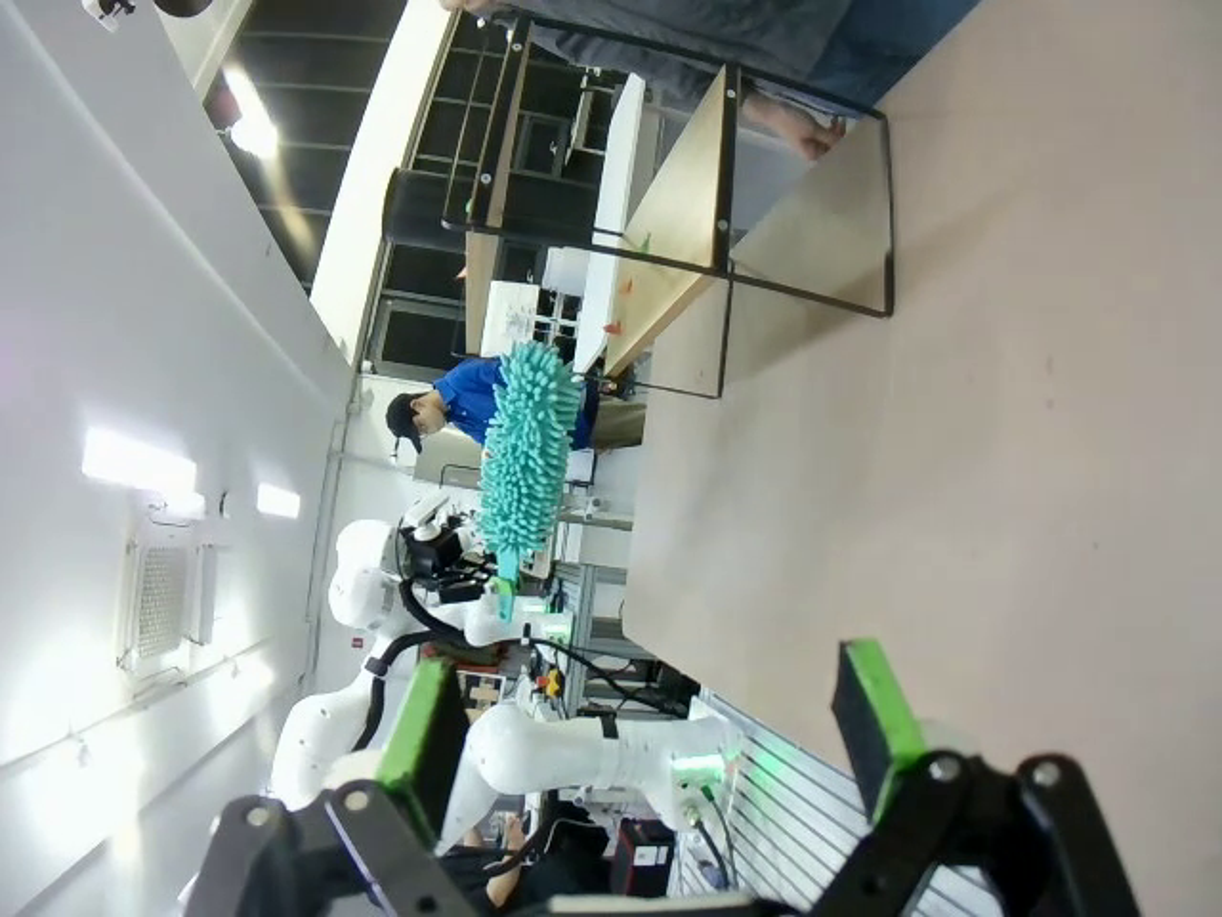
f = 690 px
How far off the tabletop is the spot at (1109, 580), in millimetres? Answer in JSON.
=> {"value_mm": 0}
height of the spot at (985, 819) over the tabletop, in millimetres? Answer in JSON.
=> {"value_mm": 229}
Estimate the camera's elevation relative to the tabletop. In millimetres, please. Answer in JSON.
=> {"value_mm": 308}
